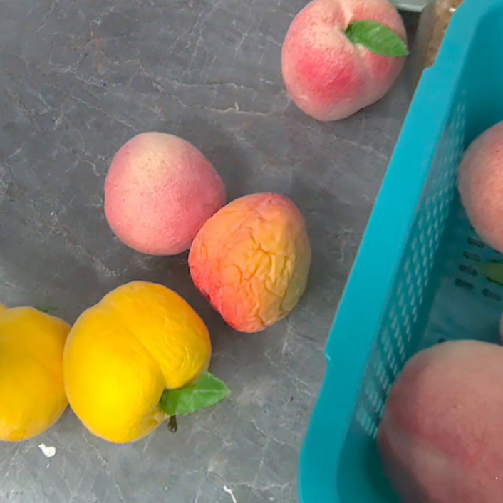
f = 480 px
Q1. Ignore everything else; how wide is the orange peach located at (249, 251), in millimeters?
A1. ~65 mm

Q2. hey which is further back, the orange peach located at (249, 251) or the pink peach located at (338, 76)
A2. The pink peach

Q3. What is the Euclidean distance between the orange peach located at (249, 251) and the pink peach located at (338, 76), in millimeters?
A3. ~120 mm

